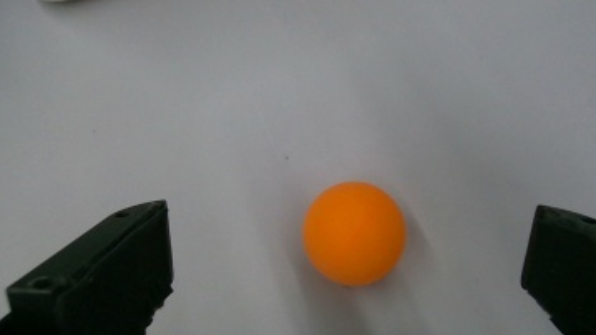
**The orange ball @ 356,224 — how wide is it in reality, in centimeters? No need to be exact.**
About 4 cm, judging by the image.

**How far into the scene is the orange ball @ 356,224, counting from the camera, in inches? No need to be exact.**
Approximately 5 in.

